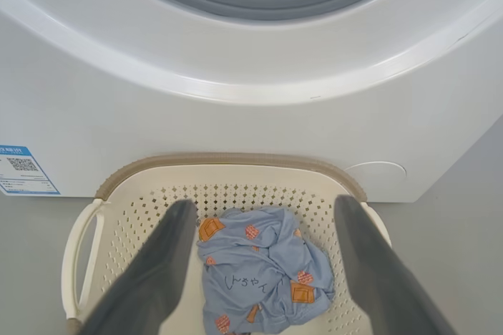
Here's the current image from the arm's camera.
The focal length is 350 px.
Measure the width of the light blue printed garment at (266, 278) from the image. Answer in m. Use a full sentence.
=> The breadth of the light blue printed garment at (266, 278) is about 0.150m.
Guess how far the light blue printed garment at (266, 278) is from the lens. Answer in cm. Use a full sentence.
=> From the viewpoint of this photo, the light blue printed garment at (266, 278) is 41.6cm away.
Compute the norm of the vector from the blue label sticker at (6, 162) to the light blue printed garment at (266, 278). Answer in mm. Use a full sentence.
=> The vector from the blue label sticker at (6, 162) to the light blue printed garment at (266, 278) has a length of 321mm.
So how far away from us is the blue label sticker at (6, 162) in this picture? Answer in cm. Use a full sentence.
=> The camera is separated from the blue label sticker at (6, 162) by 38.3cm.
